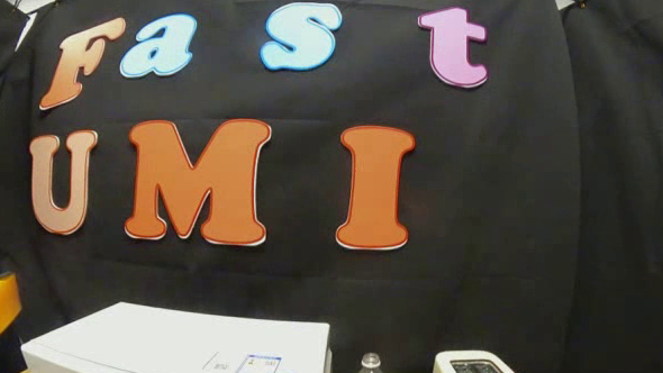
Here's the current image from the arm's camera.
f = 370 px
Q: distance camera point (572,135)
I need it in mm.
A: 775
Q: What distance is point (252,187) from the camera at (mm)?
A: 763
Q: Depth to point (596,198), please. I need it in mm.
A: 702
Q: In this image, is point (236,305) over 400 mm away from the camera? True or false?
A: True
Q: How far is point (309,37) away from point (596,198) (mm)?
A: 830
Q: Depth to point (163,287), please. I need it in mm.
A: 745
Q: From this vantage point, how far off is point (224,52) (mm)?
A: 803
